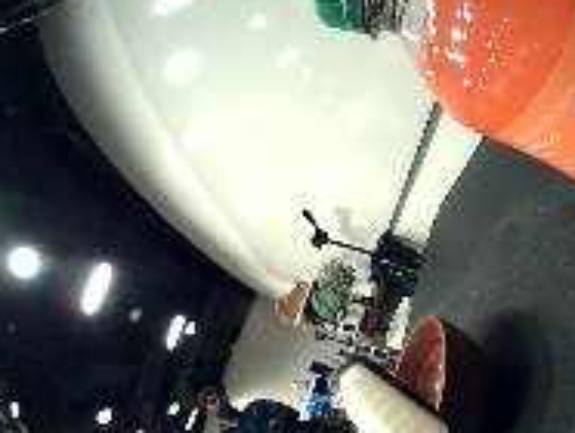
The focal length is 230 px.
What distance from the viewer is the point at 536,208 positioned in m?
0.185

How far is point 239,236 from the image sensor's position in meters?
2.329

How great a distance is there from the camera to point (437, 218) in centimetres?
75.0

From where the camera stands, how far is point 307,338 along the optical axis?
18.424 feet

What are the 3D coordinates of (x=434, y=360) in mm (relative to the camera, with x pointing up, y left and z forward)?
(-201, -190, 248)

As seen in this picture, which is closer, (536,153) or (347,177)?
(536,153)

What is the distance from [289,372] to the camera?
532.2cm

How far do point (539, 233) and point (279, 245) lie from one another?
6.247 feet

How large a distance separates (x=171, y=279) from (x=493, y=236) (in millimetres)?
4789

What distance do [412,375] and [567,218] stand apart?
11.47 inches

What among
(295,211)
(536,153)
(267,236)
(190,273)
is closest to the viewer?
(536,153)

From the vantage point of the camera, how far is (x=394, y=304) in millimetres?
1338

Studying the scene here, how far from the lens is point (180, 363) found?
442.7 cm

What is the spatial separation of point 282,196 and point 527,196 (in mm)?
1161

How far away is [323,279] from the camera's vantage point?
5.057ft

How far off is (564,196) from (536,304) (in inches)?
4.86

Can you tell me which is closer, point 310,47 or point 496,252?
point 496,252

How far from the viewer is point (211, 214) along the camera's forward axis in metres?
2.193

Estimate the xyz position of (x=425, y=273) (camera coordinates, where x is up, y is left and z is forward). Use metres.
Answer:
(-0.182, -0.427, 0.651)

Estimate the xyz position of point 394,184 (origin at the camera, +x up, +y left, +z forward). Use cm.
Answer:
(12.7, -38.4, 81.4)

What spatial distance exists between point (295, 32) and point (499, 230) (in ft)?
2.176

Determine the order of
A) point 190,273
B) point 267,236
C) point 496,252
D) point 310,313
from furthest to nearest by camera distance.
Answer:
point 190,273 > point 310,313 > point 267,236 > point 496,252

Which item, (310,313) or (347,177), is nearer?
(347,177)
